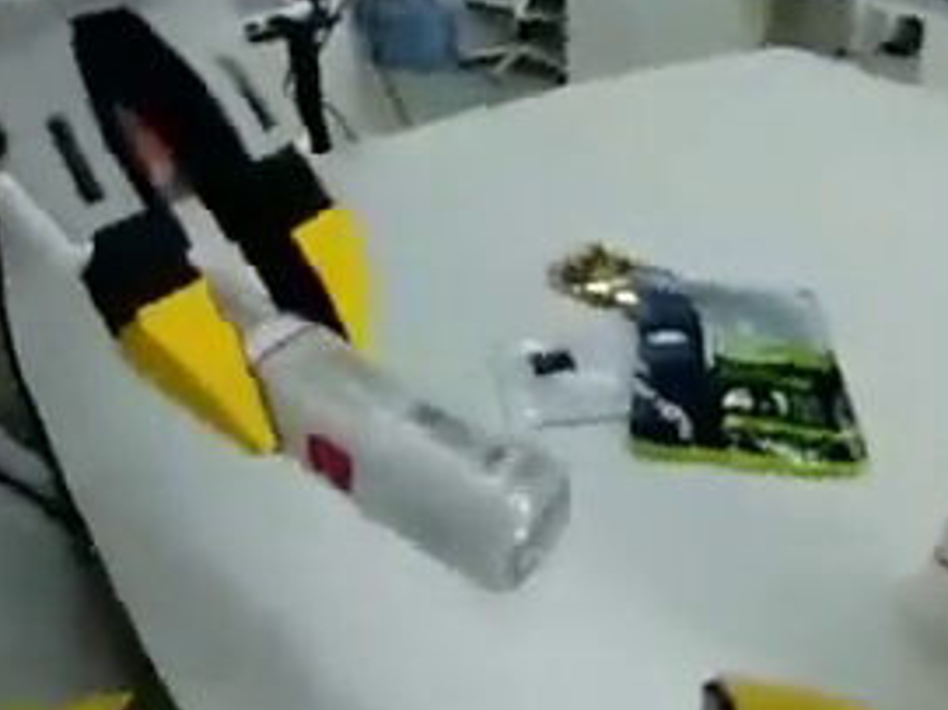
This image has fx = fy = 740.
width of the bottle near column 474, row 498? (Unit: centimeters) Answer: about 3 centimetres
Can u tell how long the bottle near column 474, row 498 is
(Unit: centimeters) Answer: about 8 centimetres
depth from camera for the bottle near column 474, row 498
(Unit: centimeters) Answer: about 16 centimetres
